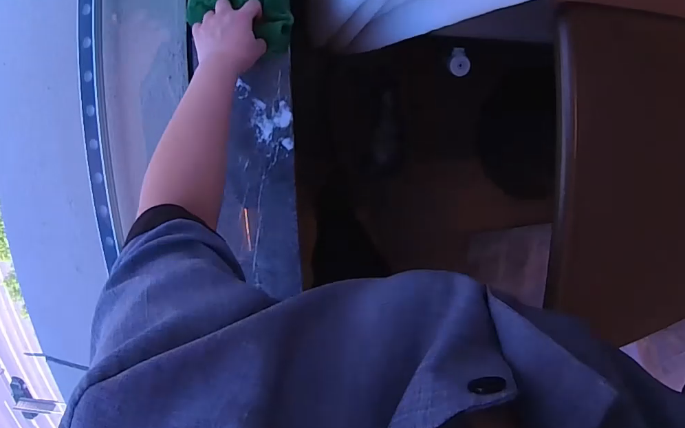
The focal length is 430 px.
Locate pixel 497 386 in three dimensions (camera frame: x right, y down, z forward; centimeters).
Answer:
(6.9, 7.9, 17.0)

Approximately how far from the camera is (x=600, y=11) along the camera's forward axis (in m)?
0.431

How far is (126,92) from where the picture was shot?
59.2 centimetres

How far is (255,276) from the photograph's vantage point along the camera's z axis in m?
0.636

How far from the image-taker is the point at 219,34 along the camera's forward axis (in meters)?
0.447

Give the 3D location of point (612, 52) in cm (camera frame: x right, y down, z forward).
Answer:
(35.6, -20.0, 44.3)

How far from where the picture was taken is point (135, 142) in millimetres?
616

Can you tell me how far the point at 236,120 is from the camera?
1.884 ft

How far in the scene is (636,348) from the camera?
1005mm

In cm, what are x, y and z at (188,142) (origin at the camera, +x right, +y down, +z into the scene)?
(-14.0, -6.3, 36.5)

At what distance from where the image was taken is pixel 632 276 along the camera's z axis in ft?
1.728

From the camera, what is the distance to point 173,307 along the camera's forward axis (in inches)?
8.10
